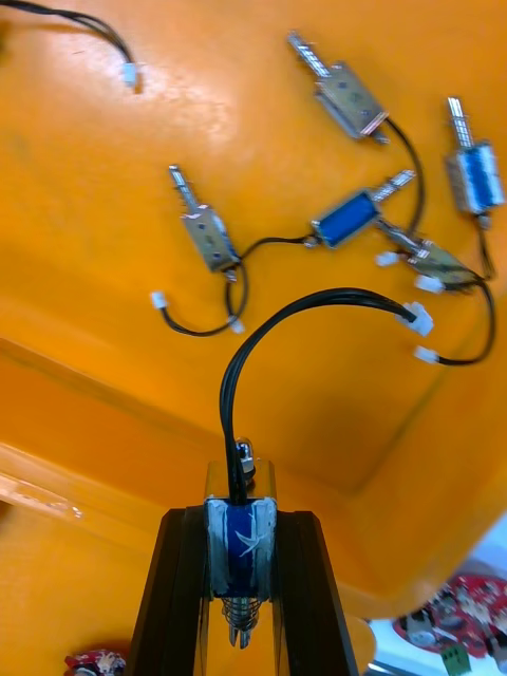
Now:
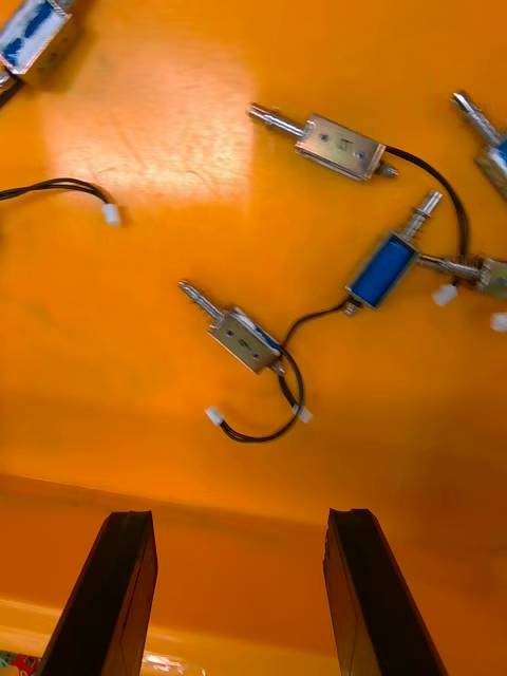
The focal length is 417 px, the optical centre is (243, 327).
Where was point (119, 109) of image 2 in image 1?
out of view
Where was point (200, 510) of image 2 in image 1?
[111, 389]
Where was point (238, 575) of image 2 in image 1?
[134, 445]
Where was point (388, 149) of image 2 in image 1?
[388, 118]
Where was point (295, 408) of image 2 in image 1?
[230, 318]
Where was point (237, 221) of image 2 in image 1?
[241, 131]
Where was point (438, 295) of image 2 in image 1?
[382, 257]
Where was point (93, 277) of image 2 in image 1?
[89, 131]
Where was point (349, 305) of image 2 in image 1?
[309, 240]
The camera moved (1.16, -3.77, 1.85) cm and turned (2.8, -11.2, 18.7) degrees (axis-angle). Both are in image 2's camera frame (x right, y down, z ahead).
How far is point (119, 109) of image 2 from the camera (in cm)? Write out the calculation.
Same point in image 1: out of view, so can't triangulate
Depth: about 17.1 cm
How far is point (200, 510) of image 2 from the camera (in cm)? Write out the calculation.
Same point in image 1: (111, 389)
Lens distortion: small
Corrected for the turn = (111, 389) rotated by (-2.8, 11.2, -18.7) degrees = (223, 432)
Disparity in y = 432 - 510 = -78 px
Pixels from centre = 432 - 327 = 105 px
Depth = (focal length * move down - pixels from centre * move ahead) / disparity = (417 * (-3.77) - 105 * 1.85) / (-78) = (-1572.09 - 194.25) / (-78) = -1766.34 / (-78) = 22.6 cm
